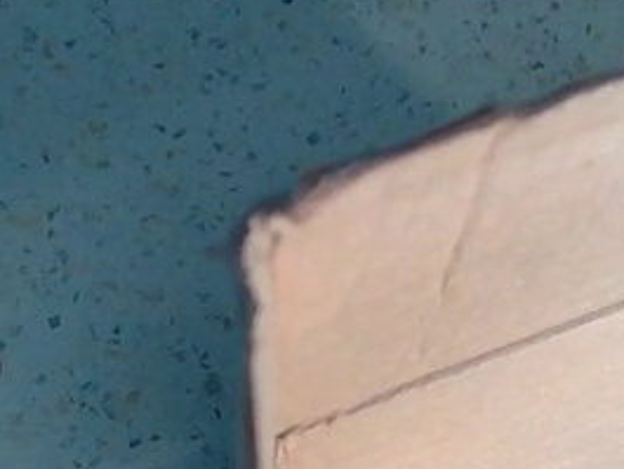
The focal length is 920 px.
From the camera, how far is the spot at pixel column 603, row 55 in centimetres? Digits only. 23.8
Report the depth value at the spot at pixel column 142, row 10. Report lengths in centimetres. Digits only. 22.0
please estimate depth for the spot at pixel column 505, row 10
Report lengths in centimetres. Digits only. 23.5
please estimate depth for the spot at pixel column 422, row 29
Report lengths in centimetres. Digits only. 23.1
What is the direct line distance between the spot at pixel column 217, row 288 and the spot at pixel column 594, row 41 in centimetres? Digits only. 11.3
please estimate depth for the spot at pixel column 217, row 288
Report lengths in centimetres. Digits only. 21.4
